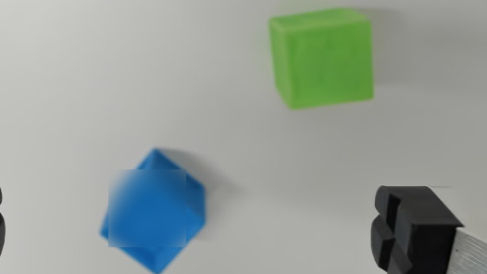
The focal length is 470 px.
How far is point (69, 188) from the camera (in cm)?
37.6
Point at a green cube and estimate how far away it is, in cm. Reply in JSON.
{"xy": [321, 48], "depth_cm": 30.1}
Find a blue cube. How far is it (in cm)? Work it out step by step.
Pixel: (156, 205)
Edges: (125, 251), (185, 172)
Span in pixels = sqrt((185 - 125)^2 + (251 - 172)^2) = 99 px
True span ≈ 7.2 cm
Depth = focal length * true span / span in pixels = 470 * 7.2 / 99 = 34.2 cm
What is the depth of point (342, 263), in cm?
39.3
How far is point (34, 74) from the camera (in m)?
0.355
